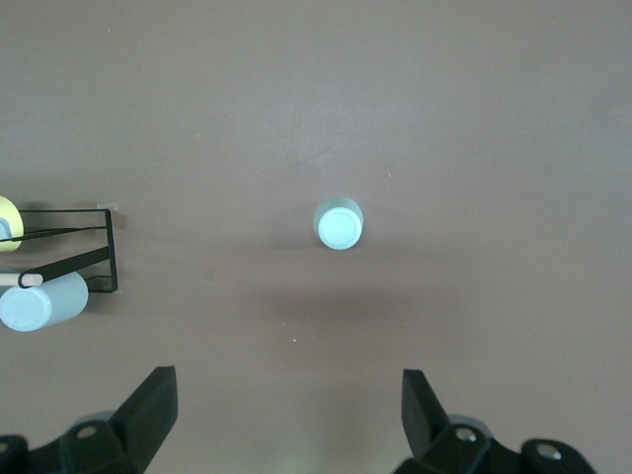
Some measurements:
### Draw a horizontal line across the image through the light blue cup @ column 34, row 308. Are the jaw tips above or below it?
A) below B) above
A

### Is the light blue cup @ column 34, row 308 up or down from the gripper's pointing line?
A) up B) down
B

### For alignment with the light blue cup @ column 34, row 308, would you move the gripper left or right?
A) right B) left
B

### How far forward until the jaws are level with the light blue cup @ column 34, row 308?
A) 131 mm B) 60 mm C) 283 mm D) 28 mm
C

